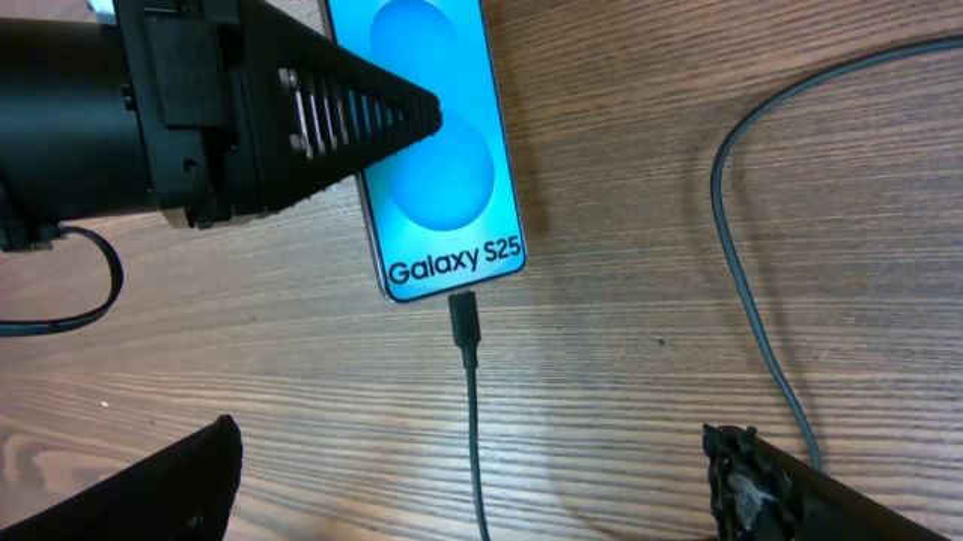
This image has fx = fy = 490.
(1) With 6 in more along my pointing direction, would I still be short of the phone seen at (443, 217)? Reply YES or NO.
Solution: NO
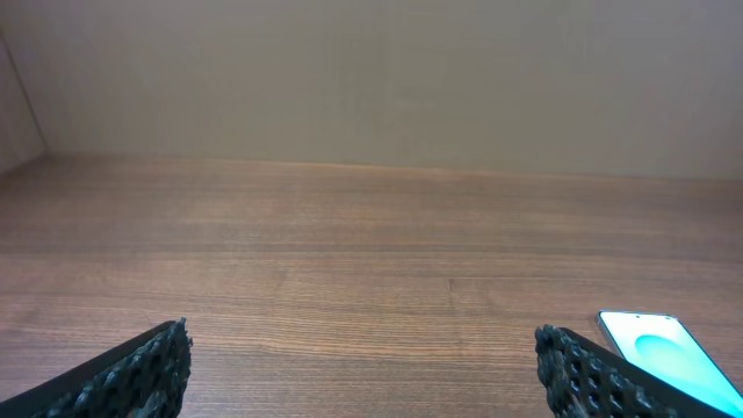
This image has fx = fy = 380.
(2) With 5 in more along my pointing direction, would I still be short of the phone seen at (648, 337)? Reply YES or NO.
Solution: YES
